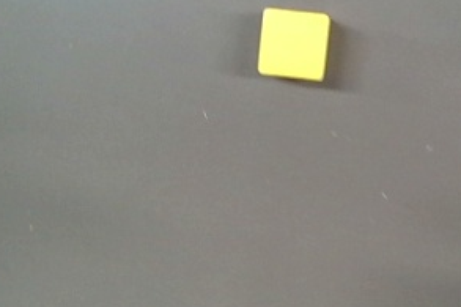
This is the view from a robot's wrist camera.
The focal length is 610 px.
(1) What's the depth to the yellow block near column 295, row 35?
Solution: 46.4 cm
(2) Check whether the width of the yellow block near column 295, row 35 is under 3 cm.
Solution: no
